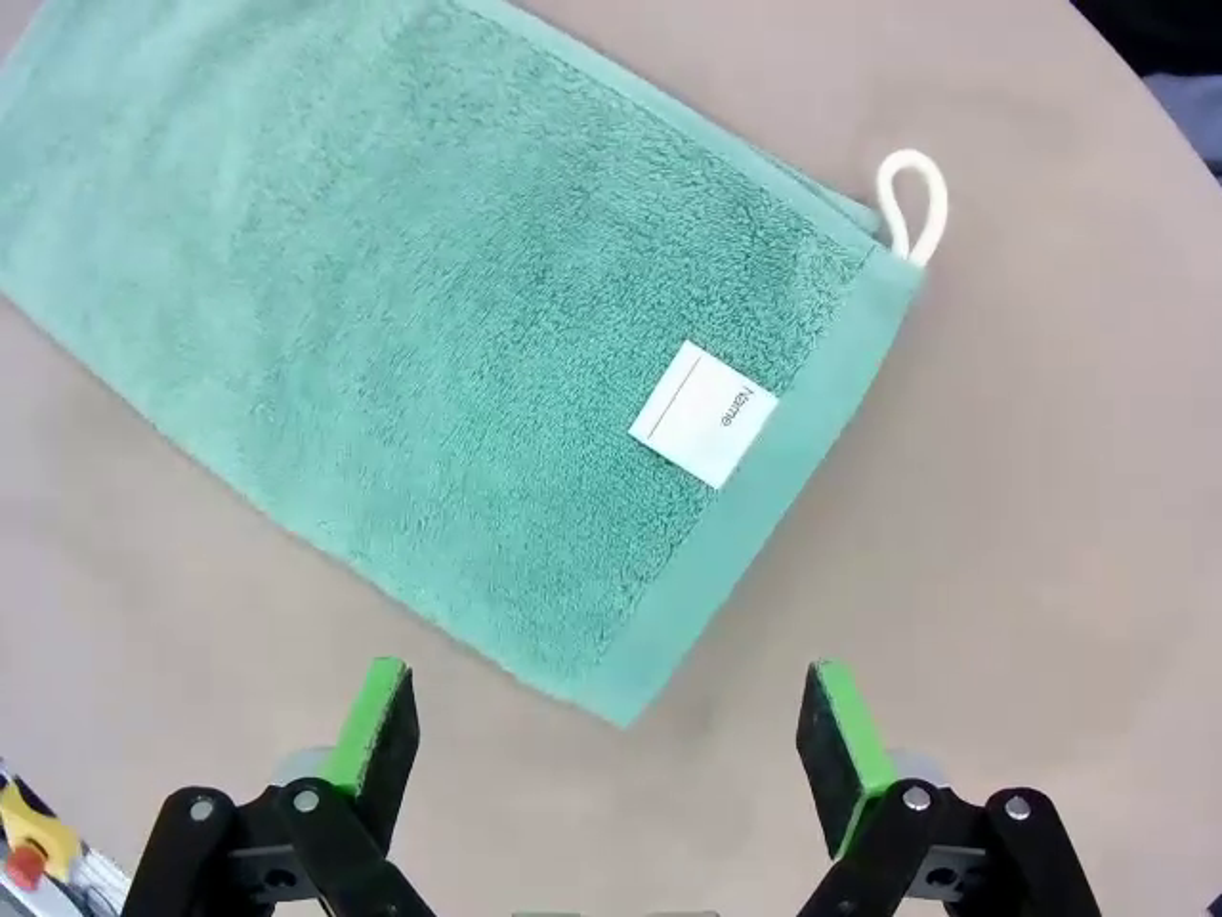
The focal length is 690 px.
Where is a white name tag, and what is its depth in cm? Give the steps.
Pixel: (701, 419)
Endpoints: (657, 386), (749, 445)
Apparent size = √((749 - 657)² + (445 - 386)²) = 109 px
True size ≈ 3.2 cm
Depth = focal length × true size / apparent size = 690 × 3.2 / 109 = 20.3 cm
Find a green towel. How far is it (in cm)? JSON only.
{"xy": [392, 253], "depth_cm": 19.5}
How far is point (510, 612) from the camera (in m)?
0.22
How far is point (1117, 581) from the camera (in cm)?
20.8
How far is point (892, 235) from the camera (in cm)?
18.6
